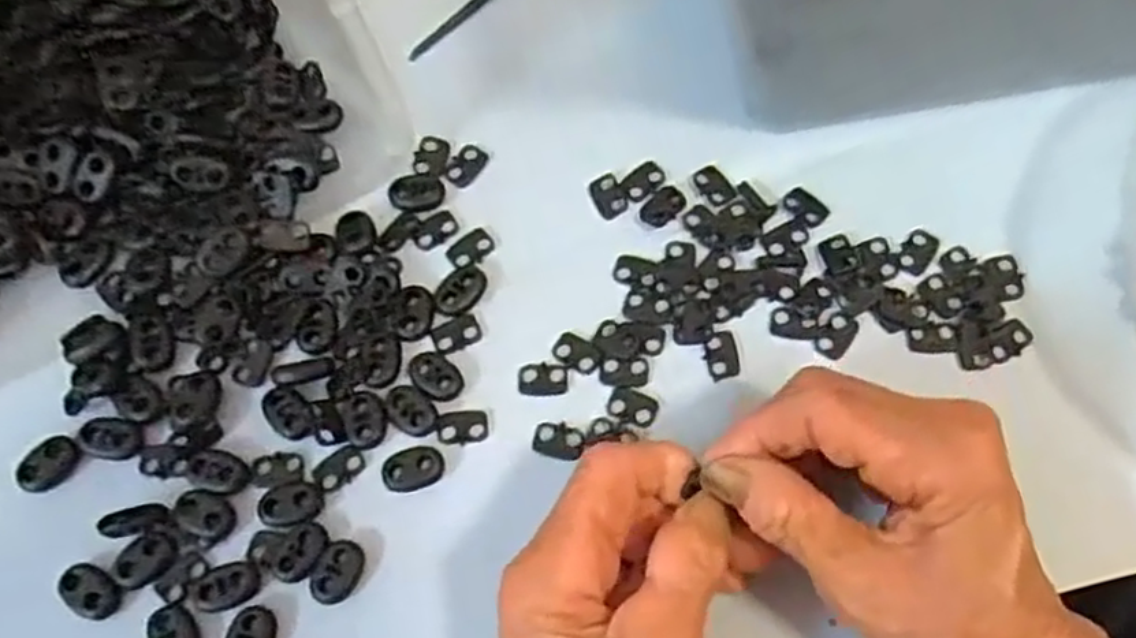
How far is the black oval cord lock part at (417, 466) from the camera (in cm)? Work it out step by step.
Edges: (382, 469), (445, 469)
Real span ≈ 2.3 cm
Span in the image = 445 − 382 = 63 px
Focal length ≈ 900 px
Distance = focal length × real span / span in the image = 900 × 2.3 / 63 = 32.9 cm
